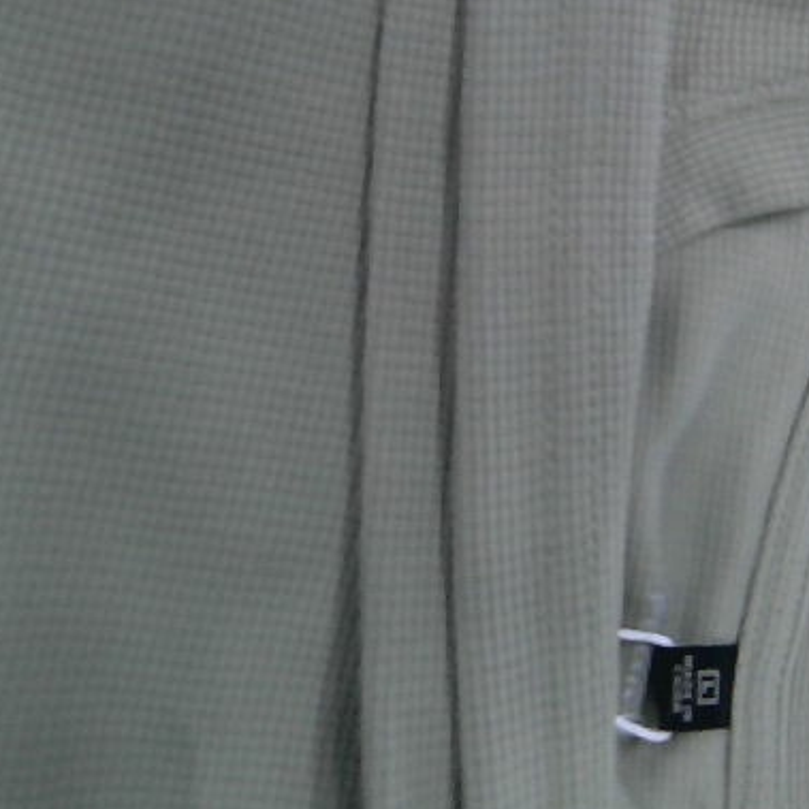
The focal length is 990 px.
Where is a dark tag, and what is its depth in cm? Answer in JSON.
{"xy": [692, 675], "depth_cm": 16.7}
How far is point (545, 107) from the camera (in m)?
0.16
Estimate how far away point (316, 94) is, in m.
0.15
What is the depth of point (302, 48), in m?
0.15
